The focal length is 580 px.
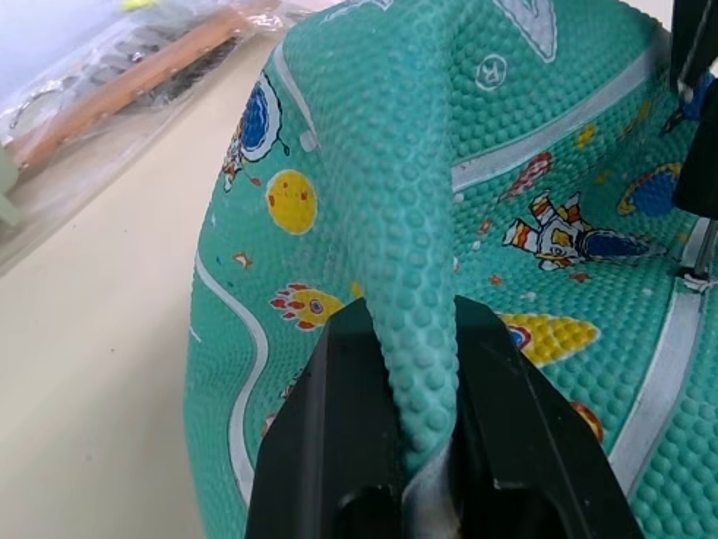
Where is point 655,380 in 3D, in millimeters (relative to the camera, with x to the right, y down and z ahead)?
(50, 19, 98)

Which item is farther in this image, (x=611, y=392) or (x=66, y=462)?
(x=66, y=462)

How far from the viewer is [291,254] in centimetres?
11.9

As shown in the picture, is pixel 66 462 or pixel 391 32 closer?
pixel 391 32

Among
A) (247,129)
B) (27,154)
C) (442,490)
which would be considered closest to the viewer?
(442,490)

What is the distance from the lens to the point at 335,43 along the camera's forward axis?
8.5 centimetres

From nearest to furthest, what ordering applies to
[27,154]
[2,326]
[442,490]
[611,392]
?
1. [442,490]
2. [611,392]
3. [2,326]
4. [27,154]

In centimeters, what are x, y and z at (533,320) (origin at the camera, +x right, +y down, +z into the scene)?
(3.1, 0.9, 10.6)

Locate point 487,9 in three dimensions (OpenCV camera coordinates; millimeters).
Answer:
(21, -43, 95)

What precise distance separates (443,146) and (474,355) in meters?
0.028

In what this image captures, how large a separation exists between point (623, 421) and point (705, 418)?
0.044ft

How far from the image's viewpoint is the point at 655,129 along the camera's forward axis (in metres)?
0.144

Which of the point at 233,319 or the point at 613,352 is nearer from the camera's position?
the point at 613,352

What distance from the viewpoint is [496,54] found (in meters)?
0.100

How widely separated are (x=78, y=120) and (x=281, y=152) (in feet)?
1.176

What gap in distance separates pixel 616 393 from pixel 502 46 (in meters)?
0.062

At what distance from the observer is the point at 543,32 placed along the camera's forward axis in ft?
0.352

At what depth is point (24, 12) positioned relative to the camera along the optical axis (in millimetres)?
541

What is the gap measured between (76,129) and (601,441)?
1.344 feet

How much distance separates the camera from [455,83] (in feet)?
0.314

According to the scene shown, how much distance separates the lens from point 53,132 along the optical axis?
0.398 meters

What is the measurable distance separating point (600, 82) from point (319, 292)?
7.3cm

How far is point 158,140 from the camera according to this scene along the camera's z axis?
0.398m
